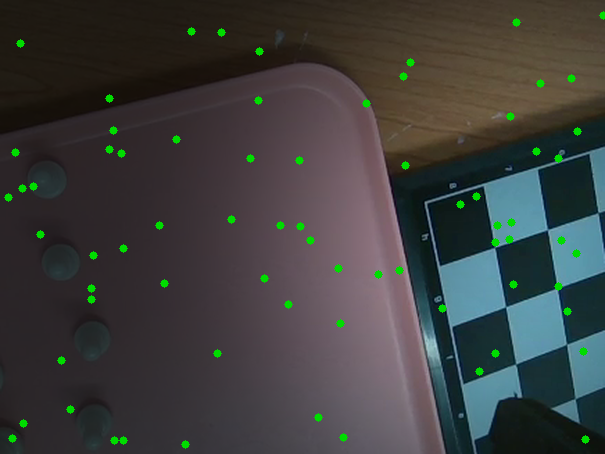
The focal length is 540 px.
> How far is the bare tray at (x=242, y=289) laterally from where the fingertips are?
right by 0.1 cm
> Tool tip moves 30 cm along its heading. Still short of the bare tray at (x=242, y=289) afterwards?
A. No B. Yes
A
